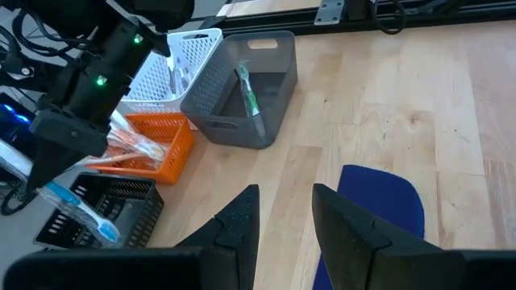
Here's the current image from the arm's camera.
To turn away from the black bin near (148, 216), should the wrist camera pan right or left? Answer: Right.
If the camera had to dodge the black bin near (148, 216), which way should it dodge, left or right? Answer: Right.
